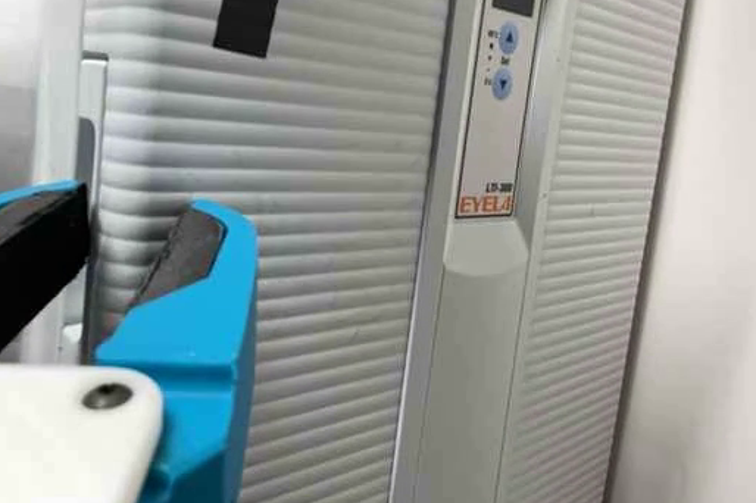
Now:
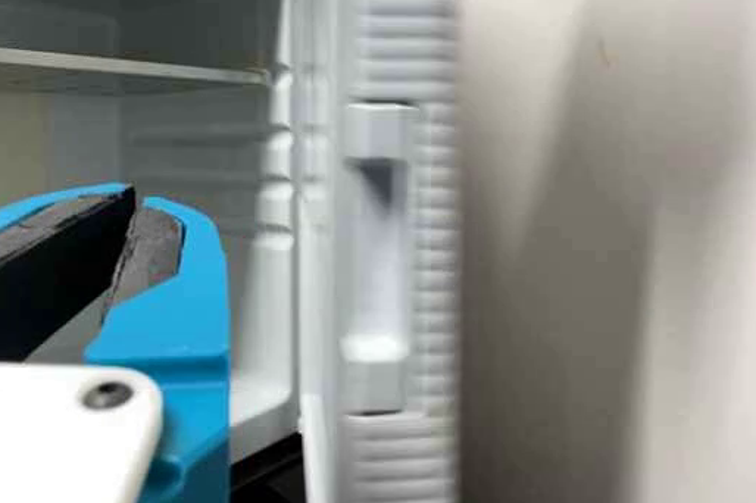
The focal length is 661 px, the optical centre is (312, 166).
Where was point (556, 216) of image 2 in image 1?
out of view
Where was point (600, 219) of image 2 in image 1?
out of view
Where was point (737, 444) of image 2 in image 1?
out of view
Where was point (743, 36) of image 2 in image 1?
out of view
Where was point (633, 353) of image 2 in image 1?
out of view
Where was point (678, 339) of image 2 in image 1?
out of view
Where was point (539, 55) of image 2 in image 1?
out of view
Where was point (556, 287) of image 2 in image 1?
out of view
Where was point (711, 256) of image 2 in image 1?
out of view
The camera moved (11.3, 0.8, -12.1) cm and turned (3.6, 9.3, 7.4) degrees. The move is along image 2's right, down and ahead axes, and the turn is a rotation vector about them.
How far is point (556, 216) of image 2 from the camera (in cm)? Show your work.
In image 1: out of view, so can't triangulate
Depth by eye ≈ 47.0 cm
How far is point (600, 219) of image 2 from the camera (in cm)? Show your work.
In image 1: out of view, so can't triangulate
Depth by eye ≈ 44.7 cm
